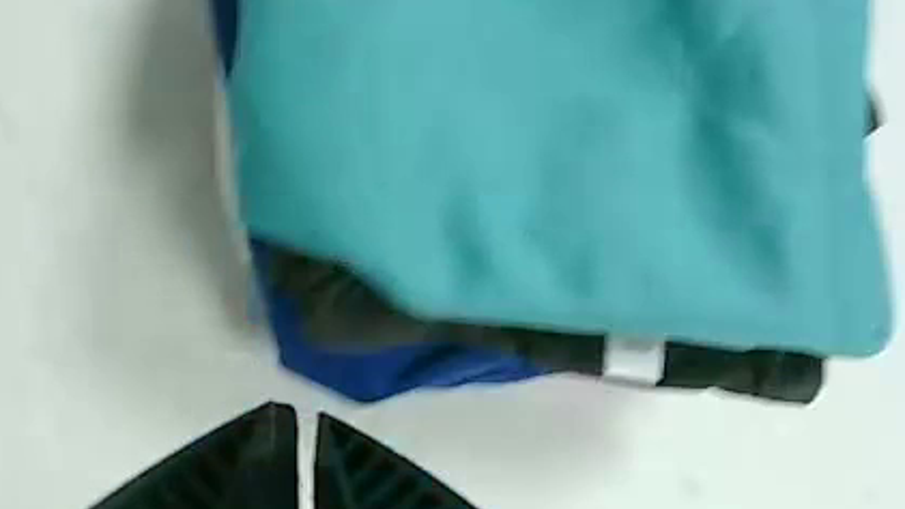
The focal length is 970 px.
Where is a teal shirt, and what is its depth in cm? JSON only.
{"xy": [566, 84], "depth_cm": 26.5}
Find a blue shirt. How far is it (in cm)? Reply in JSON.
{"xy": [364, 359], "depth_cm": 26.0}
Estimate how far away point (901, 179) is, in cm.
37.1
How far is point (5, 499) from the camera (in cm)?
29.6
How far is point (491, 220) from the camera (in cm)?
24.8
